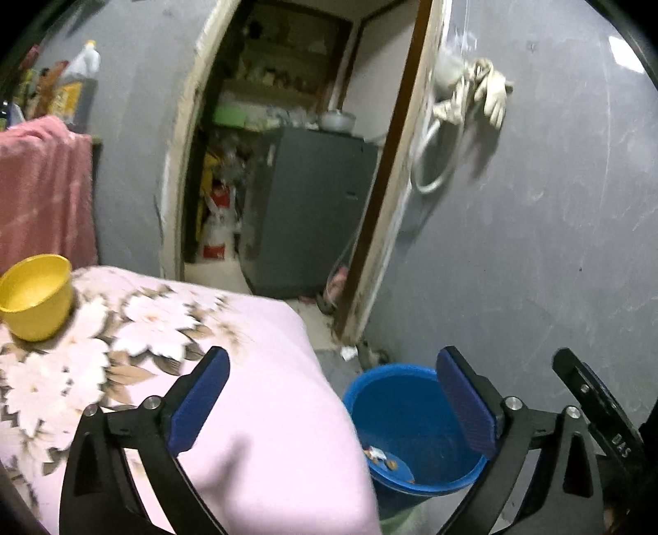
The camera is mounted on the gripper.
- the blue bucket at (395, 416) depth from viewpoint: 46 centimetres
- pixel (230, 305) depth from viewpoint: 31 centimetres
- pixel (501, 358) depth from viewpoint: 57 centimetres
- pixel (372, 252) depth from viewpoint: 93 centimetres
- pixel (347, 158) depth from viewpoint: 106 centimetres
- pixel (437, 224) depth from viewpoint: 81 centimetres
